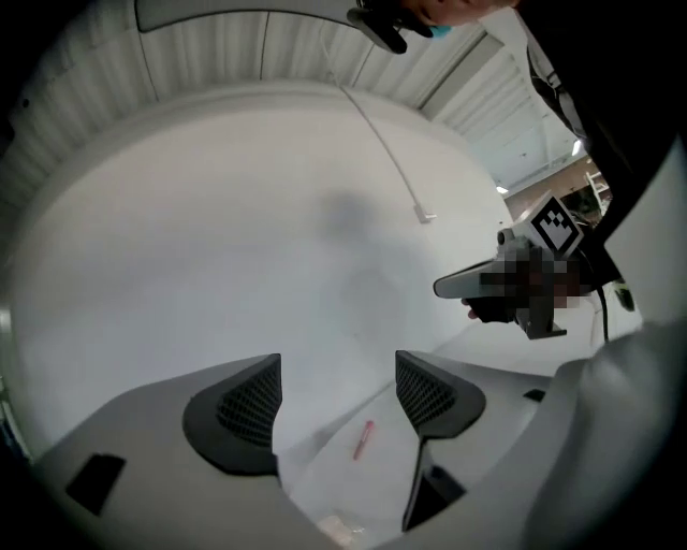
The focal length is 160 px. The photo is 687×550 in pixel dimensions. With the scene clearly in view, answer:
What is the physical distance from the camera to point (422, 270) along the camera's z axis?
0.632m

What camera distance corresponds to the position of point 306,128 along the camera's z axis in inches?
23.13

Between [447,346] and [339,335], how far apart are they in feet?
1.576

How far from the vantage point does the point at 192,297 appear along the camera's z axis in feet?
1.156

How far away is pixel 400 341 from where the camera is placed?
533 mm

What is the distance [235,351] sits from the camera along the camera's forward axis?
36.7 centimetres

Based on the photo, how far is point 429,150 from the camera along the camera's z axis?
920 mm

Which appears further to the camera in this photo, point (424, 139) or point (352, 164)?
point (424, 139)

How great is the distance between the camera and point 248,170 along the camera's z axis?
46.6 cm

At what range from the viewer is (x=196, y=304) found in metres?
0.353

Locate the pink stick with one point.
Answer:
[363,439]

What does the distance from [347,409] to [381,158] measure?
3.479 ft

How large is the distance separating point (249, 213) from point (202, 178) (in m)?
0.240

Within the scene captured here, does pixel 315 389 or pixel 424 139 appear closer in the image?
pixel 315 389

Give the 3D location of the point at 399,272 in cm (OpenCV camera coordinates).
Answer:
(21.6, -0.7, 58.9)

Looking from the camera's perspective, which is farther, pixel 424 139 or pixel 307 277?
pixel 424 139

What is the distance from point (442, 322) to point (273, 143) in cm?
102.5

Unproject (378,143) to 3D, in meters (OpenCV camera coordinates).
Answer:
(0.194, -0.707, 0.725)
